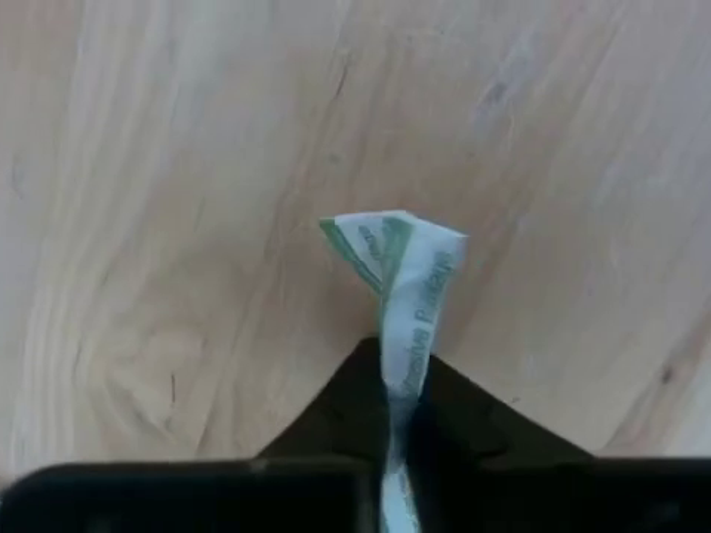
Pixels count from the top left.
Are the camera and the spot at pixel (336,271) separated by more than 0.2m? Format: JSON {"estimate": false}
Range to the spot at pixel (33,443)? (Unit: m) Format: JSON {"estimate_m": 0.112}
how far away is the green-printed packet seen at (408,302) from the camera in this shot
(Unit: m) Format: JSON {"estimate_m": 0.090}
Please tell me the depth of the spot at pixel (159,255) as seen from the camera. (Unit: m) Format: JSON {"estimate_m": 0.099}
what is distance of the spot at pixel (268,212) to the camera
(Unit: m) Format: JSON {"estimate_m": 0.097}
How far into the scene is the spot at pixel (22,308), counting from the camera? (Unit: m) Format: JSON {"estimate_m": 0.102}
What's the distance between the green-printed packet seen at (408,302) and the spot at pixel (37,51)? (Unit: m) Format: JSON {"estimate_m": 0.083}
